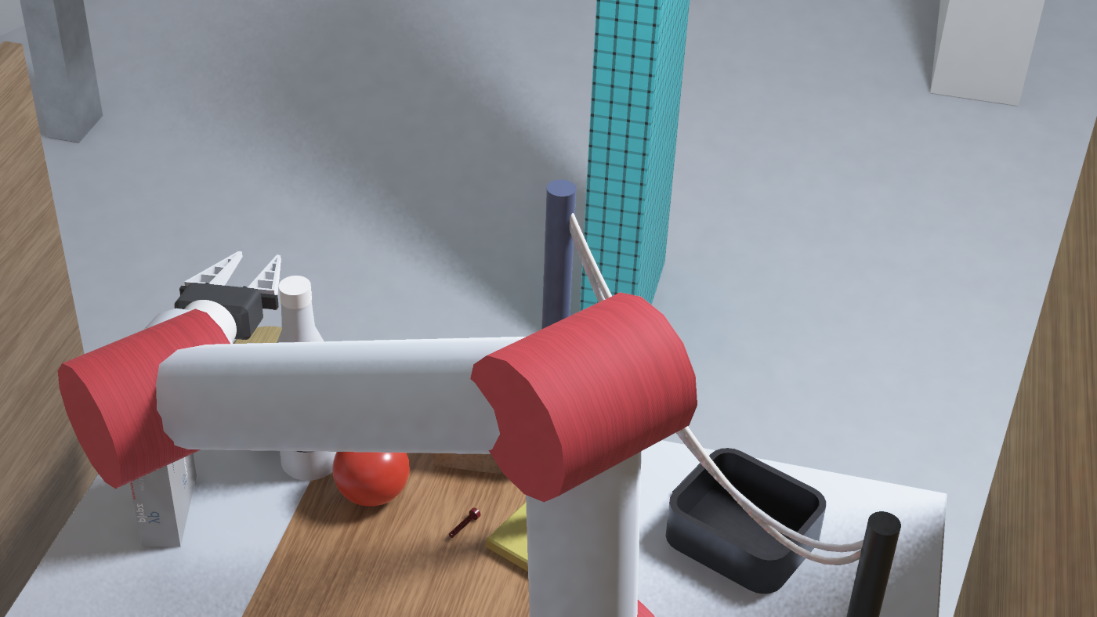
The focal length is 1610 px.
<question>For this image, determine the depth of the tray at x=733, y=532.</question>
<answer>~1.60 meters</answer>
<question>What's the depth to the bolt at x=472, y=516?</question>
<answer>~1.60 meters</answer>
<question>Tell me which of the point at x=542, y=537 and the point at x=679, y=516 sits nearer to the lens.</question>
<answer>The point at x=542, y=537</answer>
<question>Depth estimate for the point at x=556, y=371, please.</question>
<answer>~1.02 meters</answer>
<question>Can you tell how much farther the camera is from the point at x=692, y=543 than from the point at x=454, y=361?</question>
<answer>~0.48 meters</answer>
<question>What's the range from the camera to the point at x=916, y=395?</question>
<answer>~3.03 meters</answer>
